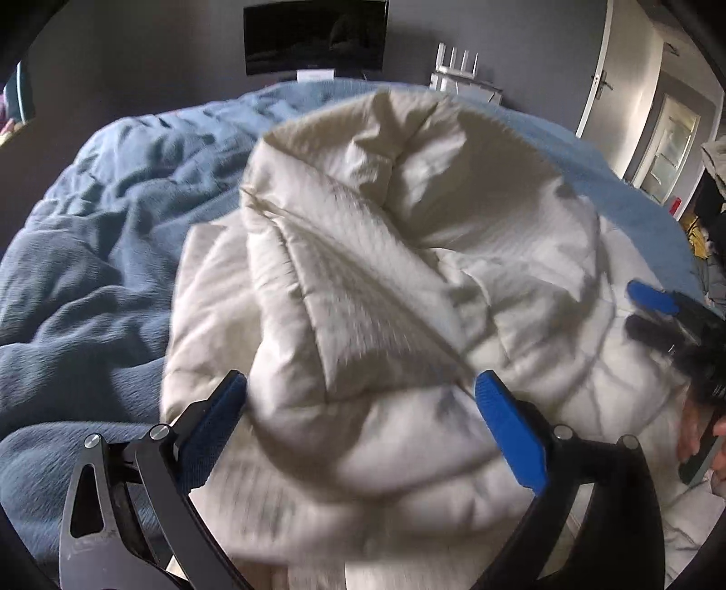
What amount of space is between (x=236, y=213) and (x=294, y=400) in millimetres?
198

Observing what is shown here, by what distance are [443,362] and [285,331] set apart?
71 mm

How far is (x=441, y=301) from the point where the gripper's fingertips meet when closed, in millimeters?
51

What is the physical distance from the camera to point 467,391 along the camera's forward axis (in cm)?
12.0

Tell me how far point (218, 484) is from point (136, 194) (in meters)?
0.358

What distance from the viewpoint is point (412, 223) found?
16.7 centimetres

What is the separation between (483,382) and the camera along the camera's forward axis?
0.102 metres

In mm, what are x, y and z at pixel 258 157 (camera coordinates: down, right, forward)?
(-92, -68, 158)

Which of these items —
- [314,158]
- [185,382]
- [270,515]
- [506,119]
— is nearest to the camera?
[270,515]

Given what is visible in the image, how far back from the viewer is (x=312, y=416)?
101 mm

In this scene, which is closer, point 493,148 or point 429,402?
point 429,402

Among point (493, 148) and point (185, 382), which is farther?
point (493, 148)

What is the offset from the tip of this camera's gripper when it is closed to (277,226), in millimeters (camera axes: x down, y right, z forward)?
(-72, -44, 8)

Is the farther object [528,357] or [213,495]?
[528,357]

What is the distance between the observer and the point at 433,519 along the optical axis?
89mm

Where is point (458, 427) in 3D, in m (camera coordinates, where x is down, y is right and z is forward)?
(0.055, 0.041, 0.106)

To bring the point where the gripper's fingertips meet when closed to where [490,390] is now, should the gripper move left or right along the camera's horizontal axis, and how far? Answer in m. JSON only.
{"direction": "right", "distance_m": 0.049}

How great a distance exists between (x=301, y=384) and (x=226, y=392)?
0.029 m

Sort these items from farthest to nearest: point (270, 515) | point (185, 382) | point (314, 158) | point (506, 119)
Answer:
point (506, 119)
point (314, 158)
point (185, 382)
point (270, 515)

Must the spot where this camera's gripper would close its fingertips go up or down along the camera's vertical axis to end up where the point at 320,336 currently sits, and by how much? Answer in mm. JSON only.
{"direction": "up", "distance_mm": 20}

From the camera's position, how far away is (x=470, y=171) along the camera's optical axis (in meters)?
0.171

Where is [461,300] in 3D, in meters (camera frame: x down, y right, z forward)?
(0.001, 0.048, 0.132)

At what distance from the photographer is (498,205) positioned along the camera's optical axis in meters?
0.180

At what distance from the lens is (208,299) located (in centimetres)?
14.9

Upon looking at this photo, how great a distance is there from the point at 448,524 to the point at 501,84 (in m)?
1.942

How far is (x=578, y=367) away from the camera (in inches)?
5.04

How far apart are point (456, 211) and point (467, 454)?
0.145 meters
